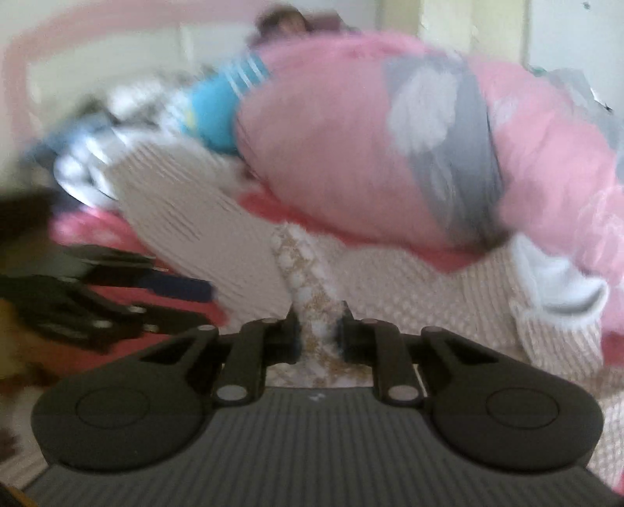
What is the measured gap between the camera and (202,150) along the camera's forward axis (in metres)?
0.506

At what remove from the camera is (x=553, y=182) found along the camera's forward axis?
19.5 centimetres

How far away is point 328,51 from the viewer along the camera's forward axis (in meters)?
0.381

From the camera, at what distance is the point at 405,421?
5.0cm

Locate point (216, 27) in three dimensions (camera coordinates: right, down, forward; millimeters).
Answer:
(-455, -961, 941)

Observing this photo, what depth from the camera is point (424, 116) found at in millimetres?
278

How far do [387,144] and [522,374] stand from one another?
0.291 metres

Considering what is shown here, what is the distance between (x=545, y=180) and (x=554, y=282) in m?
0.097

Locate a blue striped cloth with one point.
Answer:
(218, 105)

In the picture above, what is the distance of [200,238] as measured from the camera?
37.5 centimetres

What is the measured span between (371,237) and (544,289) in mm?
212

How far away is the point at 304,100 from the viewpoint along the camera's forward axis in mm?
352

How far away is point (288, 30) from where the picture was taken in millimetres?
1013

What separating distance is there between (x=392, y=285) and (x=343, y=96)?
235 millimetres

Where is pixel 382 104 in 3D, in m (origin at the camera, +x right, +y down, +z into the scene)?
(0.073, -0.165, 0.303)

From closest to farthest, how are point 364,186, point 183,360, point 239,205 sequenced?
point 183,360 → point 364,186 → point 239,205

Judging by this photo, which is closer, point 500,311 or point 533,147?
point 533,147
